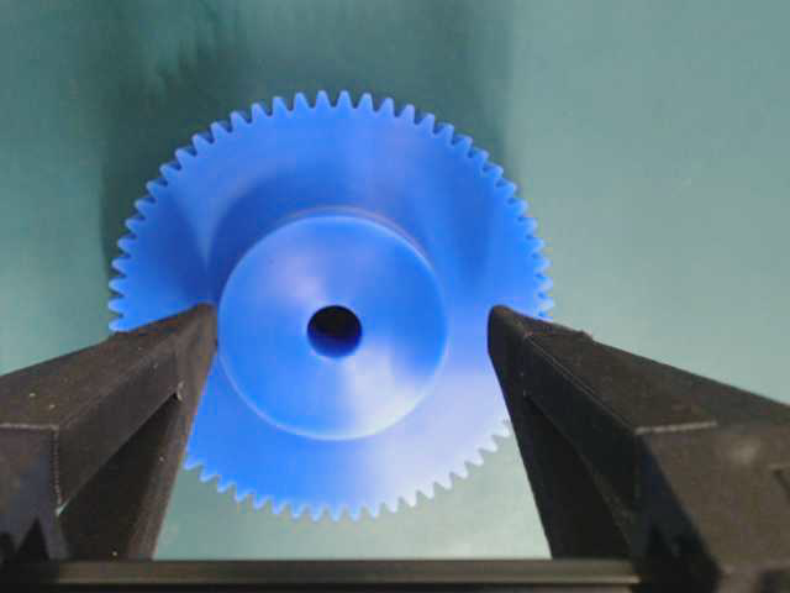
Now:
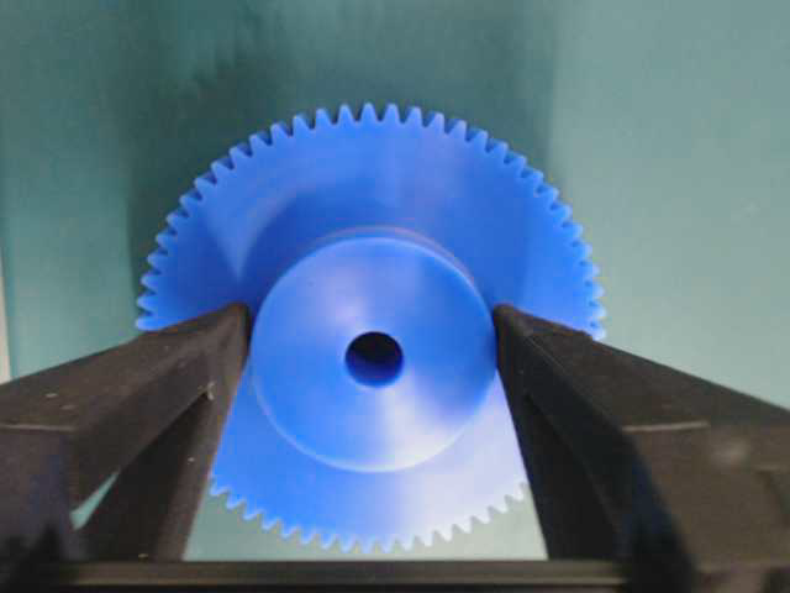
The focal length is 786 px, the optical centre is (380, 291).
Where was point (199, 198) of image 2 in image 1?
[165, 184]
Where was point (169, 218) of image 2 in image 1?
[137, 203]
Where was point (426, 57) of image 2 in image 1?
[377, 48]
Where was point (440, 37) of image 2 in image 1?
[389, 29]
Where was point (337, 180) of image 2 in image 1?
[293, 163]
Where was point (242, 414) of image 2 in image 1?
[209, 391]
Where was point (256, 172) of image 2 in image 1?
[218, 157]
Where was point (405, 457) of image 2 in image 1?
[368, 425]
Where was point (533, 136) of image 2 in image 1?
[482, 120]
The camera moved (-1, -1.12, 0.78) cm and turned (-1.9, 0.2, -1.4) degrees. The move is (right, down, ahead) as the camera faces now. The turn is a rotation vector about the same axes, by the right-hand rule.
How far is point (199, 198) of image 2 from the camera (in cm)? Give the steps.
Match in image 1: (165, 184)
Lens distortion: small
Corrected for the turn = (165, 184) rotated by (1.9, -0.2, 1.4) degrees = (164, 152)
Shift in y = 152 - 198 = -46 px
Pixels from centre = 152 - 291 = -139 px
Depth = (focal length × move down - pixels from centre × move ahead) / shift = (786 × (-1.12) - (-139) × 0.78) / (-46) = (-880.32 - (-108.42)) / (-46) = -771.9 / (-46) = 16.8 cm
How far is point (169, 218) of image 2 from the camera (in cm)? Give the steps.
Match in image 1: (137, 203)
Lens distortion: small
Corrected for the turn = (137, 203) rotated by (1.9, -0.2, 1.4) degrees = (135, 170)
Shift in y = 170 - 218 = -48 px
Pixels from centre = 170 - 291 = -121 px
Depth = (focal length × move down - pixels from centre × move ahead) / shift = (786 × (-1.12) - (-121) × 0.78) / (-48) = (-880.32 - (-94.38)) / (-48) = -785.94 / (-48) = 16.4 cm
